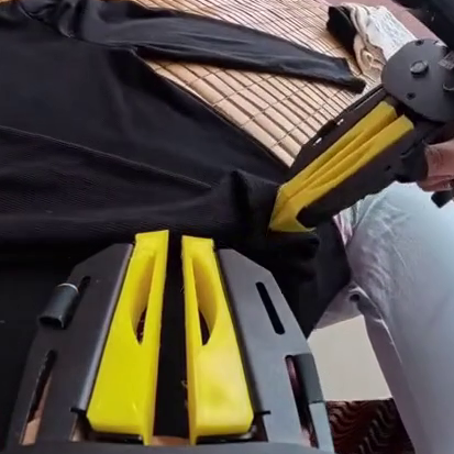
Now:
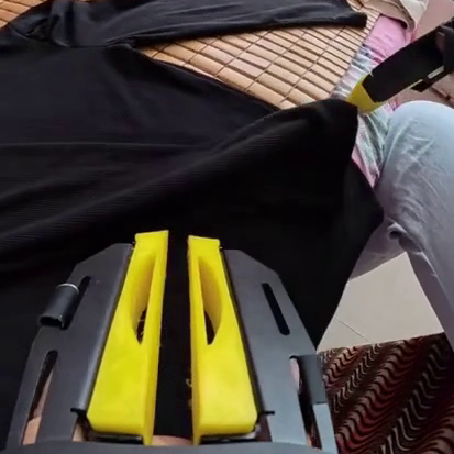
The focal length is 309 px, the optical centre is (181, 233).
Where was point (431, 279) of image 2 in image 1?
[386, 346]
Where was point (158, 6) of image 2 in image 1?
[170, 23]
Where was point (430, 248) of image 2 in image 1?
[390, 316]
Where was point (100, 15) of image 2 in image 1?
[111, 16]
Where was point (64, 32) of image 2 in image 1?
[70, 22]
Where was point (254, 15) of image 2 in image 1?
[261, 57]
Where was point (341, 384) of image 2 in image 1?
hidden
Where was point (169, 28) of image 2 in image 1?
[176, 46]
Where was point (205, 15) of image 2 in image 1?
[213, 44]
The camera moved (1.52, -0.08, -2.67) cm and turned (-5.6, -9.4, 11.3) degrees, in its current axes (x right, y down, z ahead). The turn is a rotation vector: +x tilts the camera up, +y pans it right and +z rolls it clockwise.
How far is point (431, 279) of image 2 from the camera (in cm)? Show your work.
Match in image 1: (386, 346)
Lens distortion: too large to triangulate
Depth by eye ≈ 27.5 cm
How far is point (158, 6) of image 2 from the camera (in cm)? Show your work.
Match in image 1: (170, 23)
Lens distortion: too large to triangulate
Depth by eye ≈ 38.7 cm
